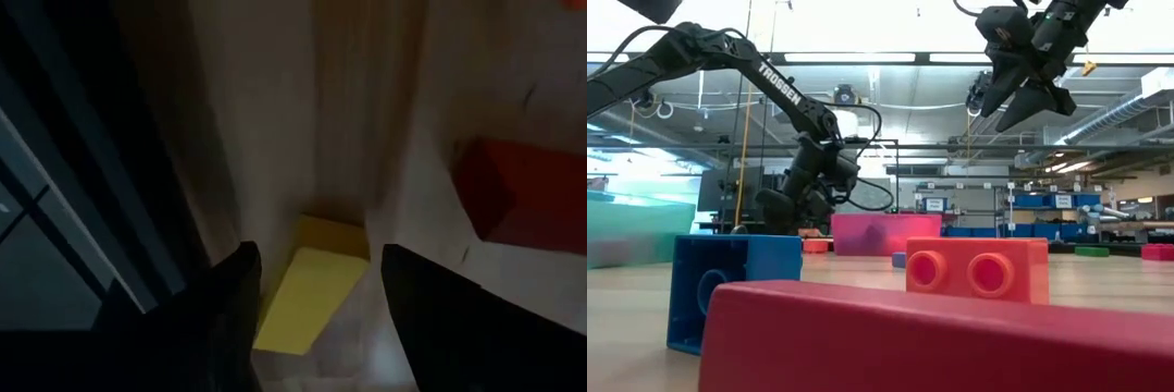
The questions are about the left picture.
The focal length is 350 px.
Q: Check whether the red block @ (x=549, y=201) sits less than 3.4cm away from the jaw tips.
A: No
Q: In the wrist cam view, is the yellow block @ (x=310, y=285) up or down from where the gripper points, and by how much, in cm?
A: 1.1cm down
Q: depth from camera for the yellow block @ (x=310, y=285)
Report lengths in cm.
A: 11.5cm
Q: Sideways adjustment for the yellow block @ (x=310, y=285), in cm?
A: 0.5cm left
